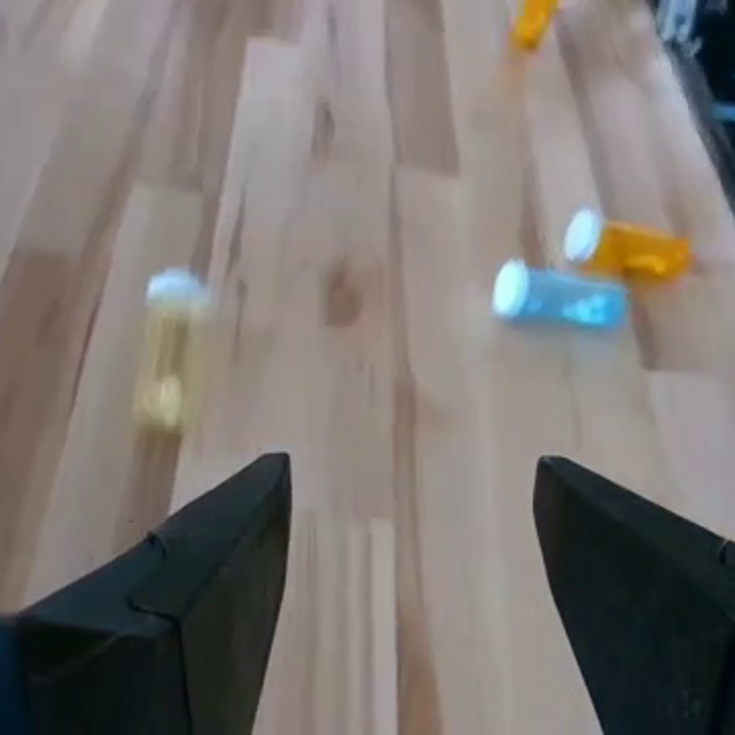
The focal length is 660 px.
Query: Hauling the blue bottle near (540, 295) over to the yellow bottle near (178, 299), which side of the blue bottle near (540, 295) is the leading side, left or right?
Result: Left
Query: Would denying that the yellow bottle near (178, 299) is to the right of the white cap near (586, 225) be a mistake?
Result: No
Query: If the camera were rotated 180 degrees about its viewing axis, would the white cap near (586, 225) appear to the right of the gripper?
Result: No
Query: Is the right half of the image free of the blue bottle near (540, 295)?
Result: No
